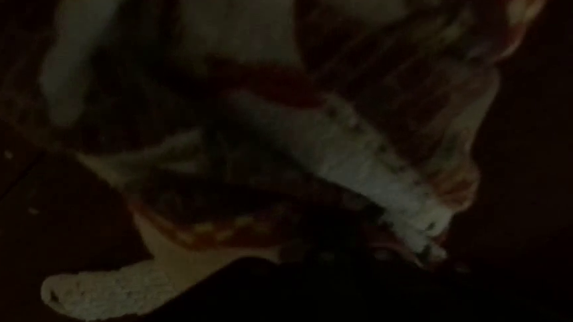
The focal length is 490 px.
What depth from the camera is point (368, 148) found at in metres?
0.13

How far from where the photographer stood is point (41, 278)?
0.29 metres

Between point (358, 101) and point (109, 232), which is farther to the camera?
point (109, 232)

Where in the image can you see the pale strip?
(109, 293)

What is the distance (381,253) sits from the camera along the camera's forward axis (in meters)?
0.13

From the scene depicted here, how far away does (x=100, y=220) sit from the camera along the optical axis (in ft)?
0.80

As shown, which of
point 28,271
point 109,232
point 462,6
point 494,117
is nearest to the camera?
point 462,6

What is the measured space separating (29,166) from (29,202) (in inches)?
1.09

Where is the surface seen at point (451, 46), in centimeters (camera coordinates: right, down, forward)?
(3.8, -2.7, 11.8)

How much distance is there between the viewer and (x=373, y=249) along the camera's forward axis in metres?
0.13

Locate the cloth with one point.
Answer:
(238, 14)

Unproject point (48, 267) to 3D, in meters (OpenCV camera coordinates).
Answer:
(-0.143, 0.064, 0.280)

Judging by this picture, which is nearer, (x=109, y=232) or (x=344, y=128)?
(x=344, y=128)

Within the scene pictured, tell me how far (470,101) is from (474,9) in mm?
23

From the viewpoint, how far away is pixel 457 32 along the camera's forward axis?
0.383 ft

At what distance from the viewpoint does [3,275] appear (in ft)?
0.96

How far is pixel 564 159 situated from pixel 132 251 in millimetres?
202

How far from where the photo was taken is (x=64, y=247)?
0.866 ft

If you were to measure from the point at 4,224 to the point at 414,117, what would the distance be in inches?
9.22
